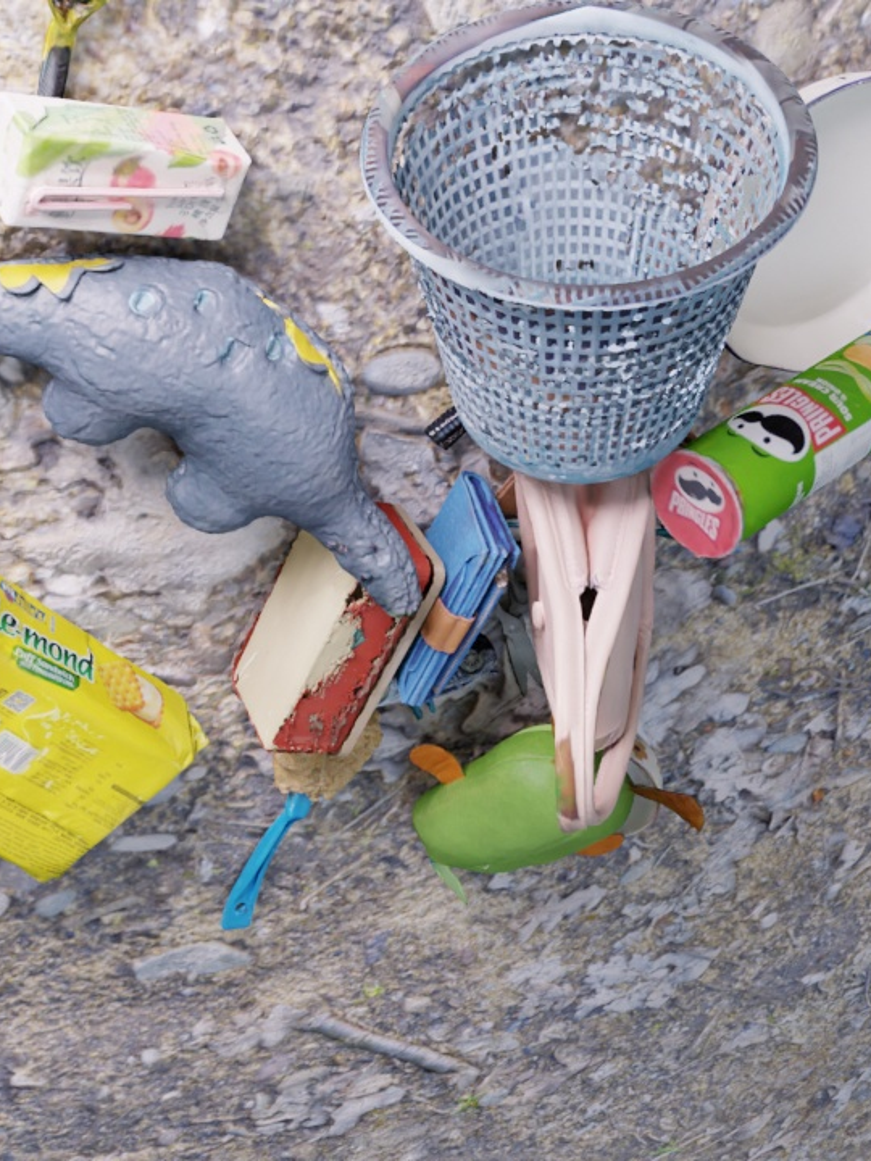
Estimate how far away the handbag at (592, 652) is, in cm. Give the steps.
Edges: (559, 484), (601, 823)
True span across the view ≈ 21.7 cm
Apparent span = √((601 - 559)² + (823 - 484)²) = 342 px
Focal length ≈ 1480 px
Depth = focal length × true span / apparent span = 1480 × 21.7 / 342 = 93.9 cm
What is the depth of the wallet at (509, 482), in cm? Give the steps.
Edges: (502, 514), (693, 436)
True span across the view ≈ 14.0 cm
Apparent span = √((693 - 502)² + (514 - 436)²) = 206 px
Depth = focal length × true span / apparent span = 1480 × 14.0 / 206 = 100.6 cm
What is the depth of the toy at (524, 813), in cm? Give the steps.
Edges: (436, 871), (691, 795)
True span across the view ≈ 20.2 cm
Apparent span = √((691 - 436)² + (871 - 795)²) = 266 px
Depth = focal length × true span / apparent span = 1480 × 20.2 / 266 = 112.4 cm
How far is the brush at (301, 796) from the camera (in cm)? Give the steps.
Edges: (374, 714), (222, 928)
True span across the view ≈ 19.9 cm
Apparent span = √((374 - 222)² + (928 - 714)²) = 262 px
Depth = focal length × true span / apparent span = 1480 × 19.9 / 262 = 112.4 cm
